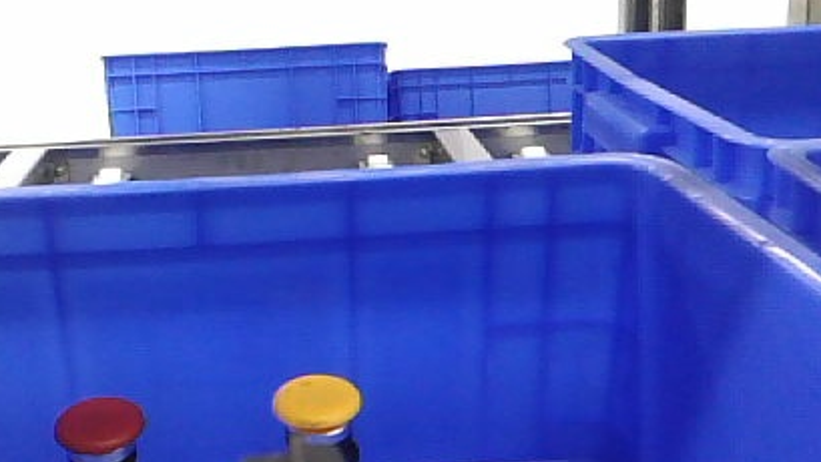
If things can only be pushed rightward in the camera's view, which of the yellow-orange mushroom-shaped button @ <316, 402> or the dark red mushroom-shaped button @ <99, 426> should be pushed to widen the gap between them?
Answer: the yellow-orange mushroom-shaped button
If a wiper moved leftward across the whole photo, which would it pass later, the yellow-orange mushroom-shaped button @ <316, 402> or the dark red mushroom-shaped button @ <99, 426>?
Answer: the dark red mushroom-shaped button
